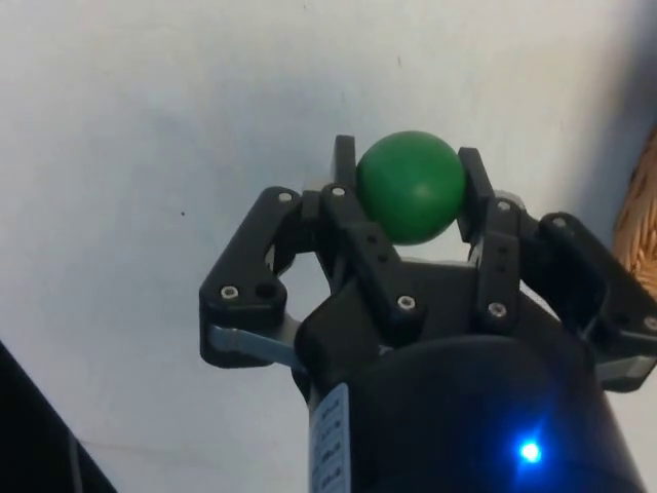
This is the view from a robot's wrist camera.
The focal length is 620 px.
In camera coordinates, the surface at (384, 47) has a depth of 0.335 m.
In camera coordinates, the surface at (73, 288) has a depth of 0.451 m.
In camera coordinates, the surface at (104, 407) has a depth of 0.546 m.
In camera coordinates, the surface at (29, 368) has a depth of 0.510 m.
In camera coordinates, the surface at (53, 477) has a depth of 0.632 m.
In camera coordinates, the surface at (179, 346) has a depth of 0.493 m.
